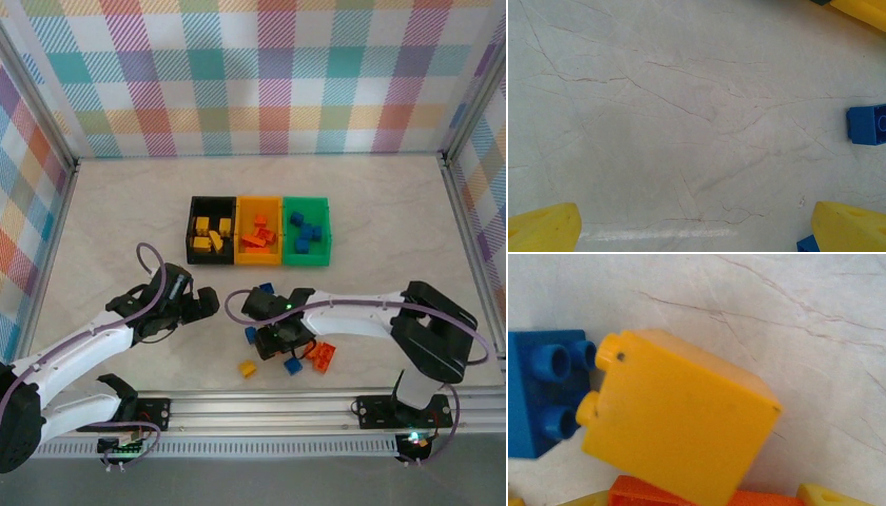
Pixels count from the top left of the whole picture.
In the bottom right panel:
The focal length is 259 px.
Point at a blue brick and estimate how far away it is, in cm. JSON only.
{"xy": [534, 401], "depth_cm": 6.2}
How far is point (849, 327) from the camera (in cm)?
7.9
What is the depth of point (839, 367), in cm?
8.2
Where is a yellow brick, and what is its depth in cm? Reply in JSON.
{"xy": [681, 427], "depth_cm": 6.0}
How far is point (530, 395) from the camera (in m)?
0.06
